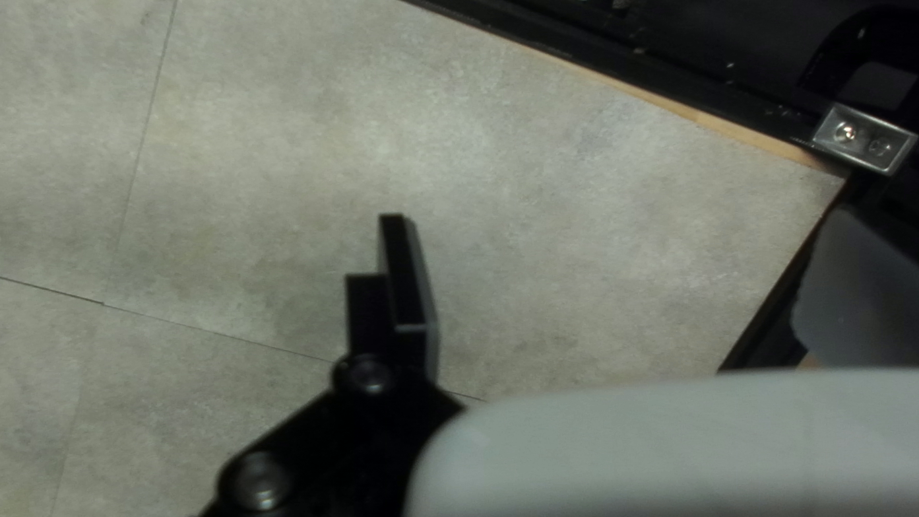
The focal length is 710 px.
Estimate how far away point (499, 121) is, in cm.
29.6
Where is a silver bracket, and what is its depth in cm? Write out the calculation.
Location: (856, 136)
Edge pixels: (854, 163), (873, 116)
Size in the image = √((873 − 854)² + (163 − 116)²) = 51 px
Physical size ≈ 2.1 cm
Distance from the camera = focal length × physical size / size in the image = 710 × 2.1 / 51 = 29.2 cm
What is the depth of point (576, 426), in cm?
7.7
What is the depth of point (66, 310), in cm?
32.1
